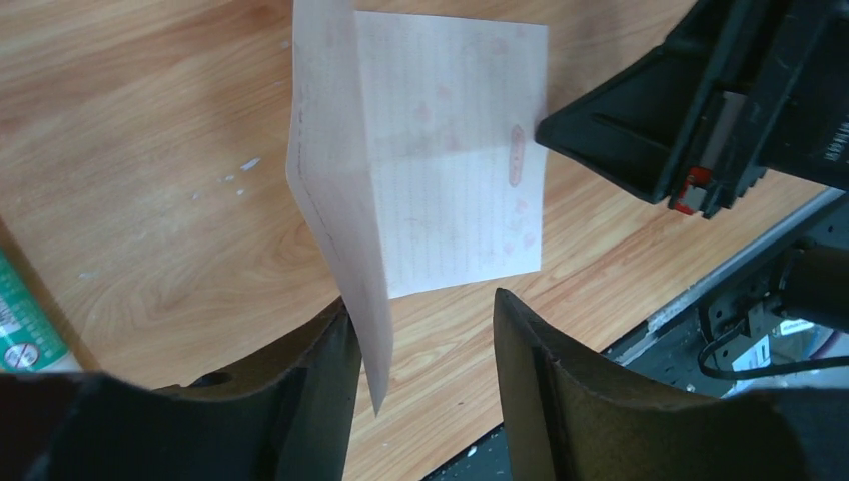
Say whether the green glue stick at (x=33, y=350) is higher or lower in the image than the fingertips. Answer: lower
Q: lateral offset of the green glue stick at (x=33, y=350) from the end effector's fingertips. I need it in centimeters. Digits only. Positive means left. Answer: 14.9
